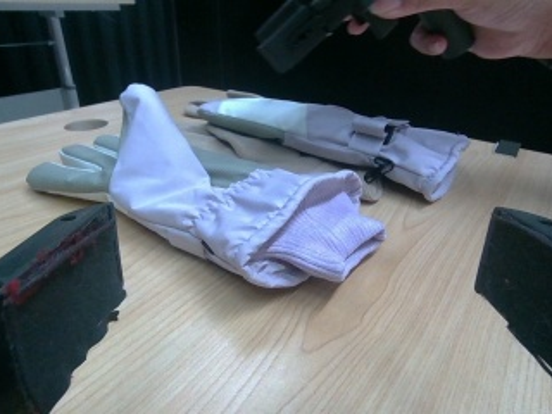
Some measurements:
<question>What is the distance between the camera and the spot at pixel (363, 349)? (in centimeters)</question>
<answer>Roughly 16.6 centimeters from the viewpoint.</answer>
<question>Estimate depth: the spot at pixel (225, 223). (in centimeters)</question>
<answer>That's 19.0 centimeters.</answer>
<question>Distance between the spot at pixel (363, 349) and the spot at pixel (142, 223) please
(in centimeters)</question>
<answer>Estimated: 14.8 centimeters.</answer>
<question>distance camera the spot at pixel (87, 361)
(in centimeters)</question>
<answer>Close to 15.4 centimeters.</answer>
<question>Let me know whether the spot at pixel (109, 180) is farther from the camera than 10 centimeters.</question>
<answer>yes</answer>
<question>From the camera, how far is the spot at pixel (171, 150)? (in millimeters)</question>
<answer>Roughly 248 millimeters from the viewpoint.</answer>
